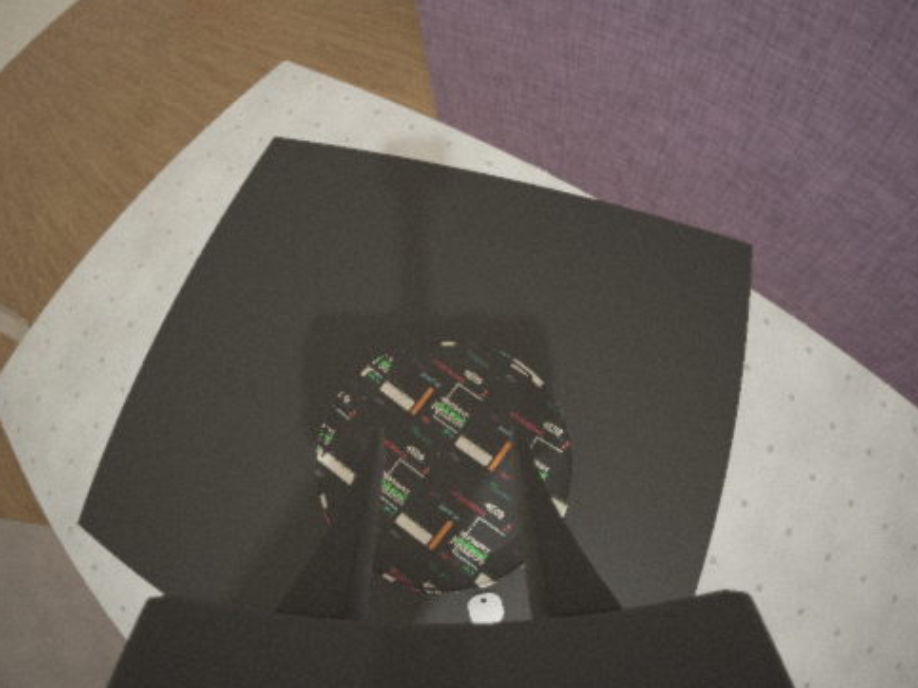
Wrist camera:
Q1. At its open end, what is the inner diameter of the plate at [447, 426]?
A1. 17.1 centimetres

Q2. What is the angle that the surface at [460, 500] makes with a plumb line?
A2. 90°

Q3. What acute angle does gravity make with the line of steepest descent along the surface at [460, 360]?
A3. 68°

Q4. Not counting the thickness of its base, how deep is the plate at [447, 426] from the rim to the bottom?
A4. 1.0 centimetres

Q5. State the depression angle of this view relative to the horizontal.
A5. 69°

